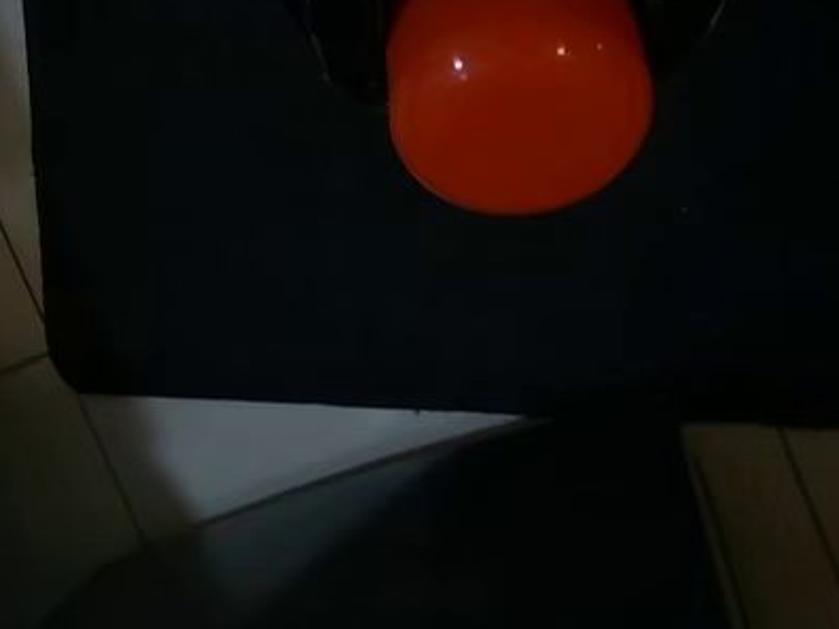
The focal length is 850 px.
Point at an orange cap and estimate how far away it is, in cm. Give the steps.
Position in the image: (515, 58)
Opposite edges: (399, 8), (630, 8)
Size in pixels = 630 − 399 = 231 px
Real size ≈ 2.1 cm
Depth = focal length × real size / size in pixels = 850 × 2.1 / 231 = 7.7 cm
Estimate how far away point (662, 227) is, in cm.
66.6
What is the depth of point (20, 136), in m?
0.76
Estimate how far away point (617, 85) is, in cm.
7.2
